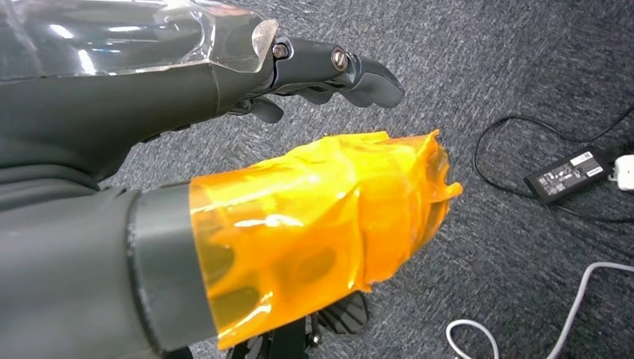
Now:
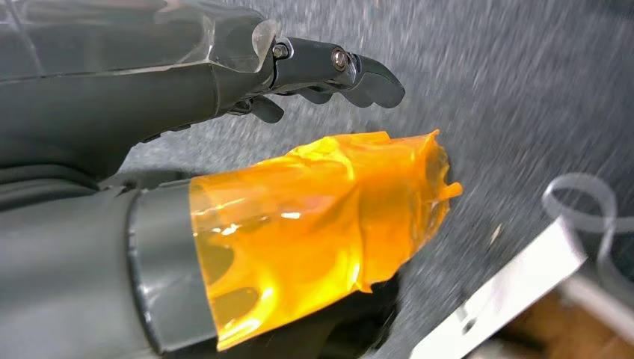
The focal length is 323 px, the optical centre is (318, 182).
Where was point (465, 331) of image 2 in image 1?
out of view
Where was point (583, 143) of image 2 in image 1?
[476, 291]
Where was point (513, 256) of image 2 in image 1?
out of view
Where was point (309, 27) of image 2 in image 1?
[263, 139]
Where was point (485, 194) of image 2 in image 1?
[397, 323]
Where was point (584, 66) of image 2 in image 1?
[477, 227]
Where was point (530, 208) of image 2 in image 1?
[433, 343]
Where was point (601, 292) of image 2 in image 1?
out of view
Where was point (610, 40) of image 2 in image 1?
[494, 211]
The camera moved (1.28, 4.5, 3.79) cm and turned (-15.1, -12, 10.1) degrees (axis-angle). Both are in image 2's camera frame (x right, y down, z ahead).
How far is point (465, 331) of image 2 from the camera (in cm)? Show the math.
Same point in image 1: out of view, so can't triangulate
Depth ≈ 53.0 cm
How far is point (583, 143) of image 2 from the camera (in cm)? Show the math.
Same point in image 1: (476, 291)
Lens distortion: small
Corrected for the turn = (476, 291) rotated by (15.1, 12, -10.1) degrees = (573, 173)
Parallax in y = 173 - 143 = 30 px
Pixels from centre = 173 - 182 = -9 px
Depth = (focal length * move down - pixels from centre * move ahead) / parallax = (323 * 4.5 - (-9) * 3.79) / 30 = (1453.5 - (-34.11)) / 30 = 1487.61 / 30 = 49.6 cm
